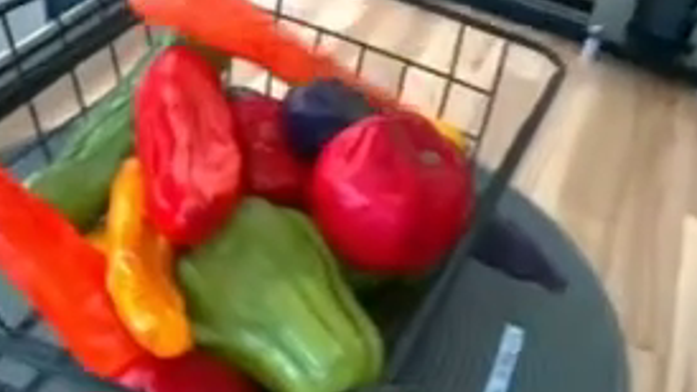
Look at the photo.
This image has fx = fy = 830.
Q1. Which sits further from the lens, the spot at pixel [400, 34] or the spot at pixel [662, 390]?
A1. the spot at pixel [400, 34]

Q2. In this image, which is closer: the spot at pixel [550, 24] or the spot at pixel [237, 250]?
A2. the spot at pixel [237, 250]

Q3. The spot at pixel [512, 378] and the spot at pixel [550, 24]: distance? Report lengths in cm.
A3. 40.8 cm

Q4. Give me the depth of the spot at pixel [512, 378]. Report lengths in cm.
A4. 40.7 cm

